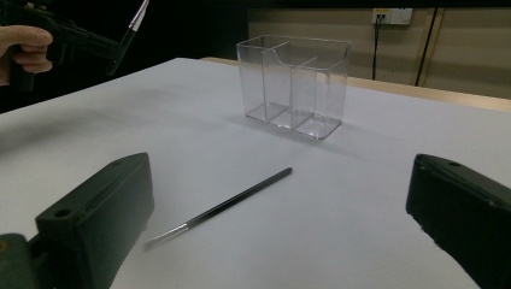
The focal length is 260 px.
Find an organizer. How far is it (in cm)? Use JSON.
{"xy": [293, 69], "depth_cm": 28.6}
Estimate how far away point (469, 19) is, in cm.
112.5
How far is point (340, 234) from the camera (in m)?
0.199
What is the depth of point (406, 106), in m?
0.364
